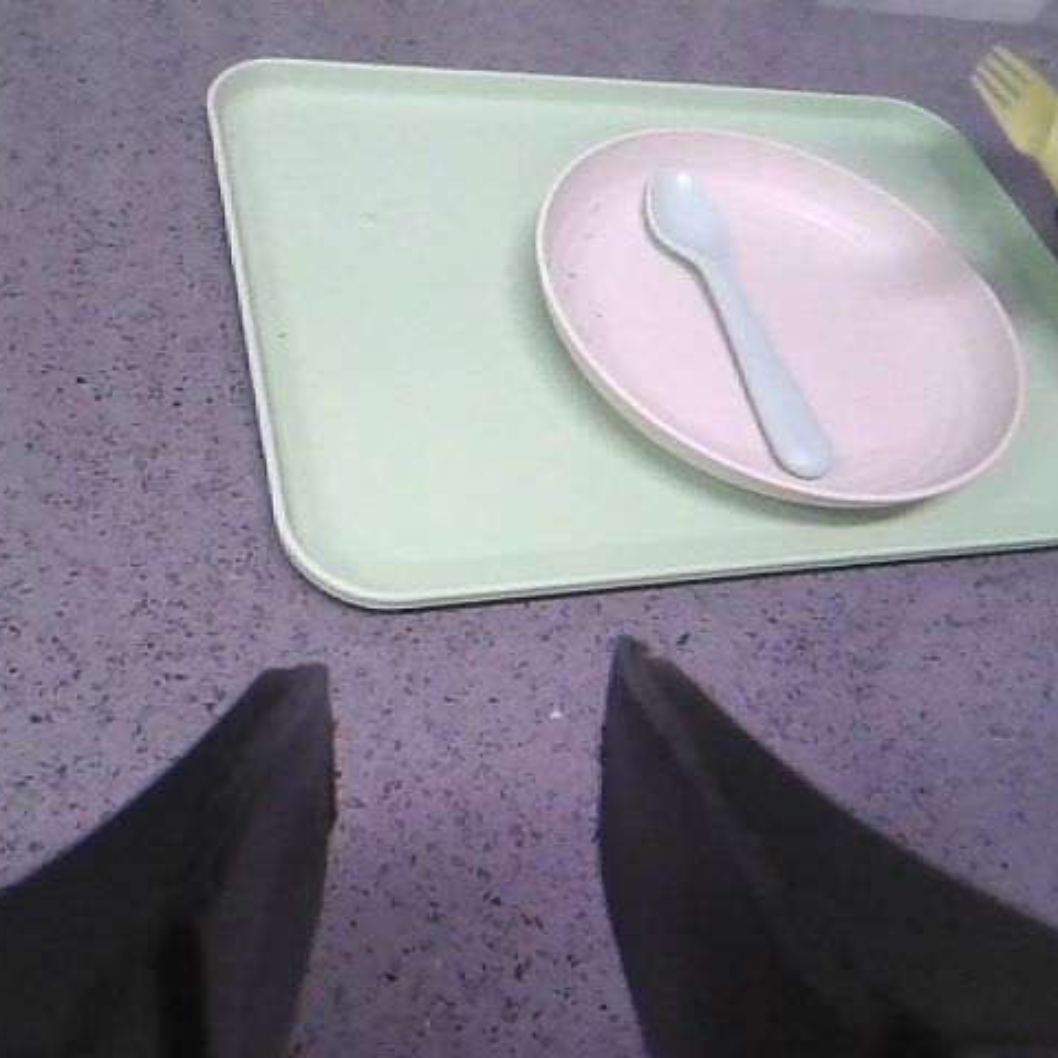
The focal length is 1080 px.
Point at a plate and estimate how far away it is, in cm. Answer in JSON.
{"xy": [893, 336], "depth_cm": 45.5}
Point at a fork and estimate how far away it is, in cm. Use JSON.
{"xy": [1026, 104], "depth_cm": 49.1}
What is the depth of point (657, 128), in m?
0.468
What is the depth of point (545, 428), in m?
0.386
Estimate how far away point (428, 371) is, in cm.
39.0
